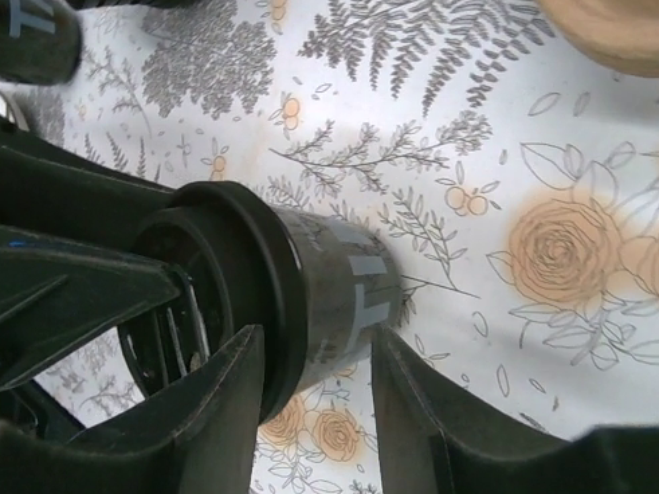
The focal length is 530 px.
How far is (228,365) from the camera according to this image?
10.6cm

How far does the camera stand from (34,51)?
378 mm

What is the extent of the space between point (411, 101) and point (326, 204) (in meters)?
0.065

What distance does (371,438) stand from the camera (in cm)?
25.5

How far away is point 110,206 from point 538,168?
0.551 ft

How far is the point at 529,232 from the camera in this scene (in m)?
0.211

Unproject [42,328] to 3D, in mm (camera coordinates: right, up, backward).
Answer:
(-102, -29, -183)

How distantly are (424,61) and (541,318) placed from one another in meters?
0.122

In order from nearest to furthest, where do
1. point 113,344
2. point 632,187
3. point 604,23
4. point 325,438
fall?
point 604,23
point 632,187
point 325,438
point 113,344

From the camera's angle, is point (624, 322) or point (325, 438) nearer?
point (624, 322)

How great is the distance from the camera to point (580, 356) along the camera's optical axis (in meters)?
0.199

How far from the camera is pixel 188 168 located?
333 mm

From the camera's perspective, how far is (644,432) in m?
0.034

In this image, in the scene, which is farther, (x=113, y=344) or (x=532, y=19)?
(x=113, y=344)

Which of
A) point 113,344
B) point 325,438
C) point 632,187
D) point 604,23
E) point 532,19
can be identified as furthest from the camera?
point 113,344

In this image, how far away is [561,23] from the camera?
14.3 centimetres

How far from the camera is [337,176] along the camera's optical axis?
0.871ft

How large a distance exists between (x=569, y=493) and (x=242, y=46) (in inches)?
12.02

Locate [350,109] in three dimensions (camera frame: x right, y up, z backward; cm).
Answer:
(1.0, 6.7, -26.0)

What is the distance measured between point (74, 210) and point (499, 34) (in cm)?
18.4

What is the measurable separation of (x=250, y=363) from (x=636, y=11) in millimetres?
136

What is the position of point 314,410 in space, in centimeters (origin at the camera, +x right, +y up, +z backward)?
(-0.8, -8.6, -27.6)
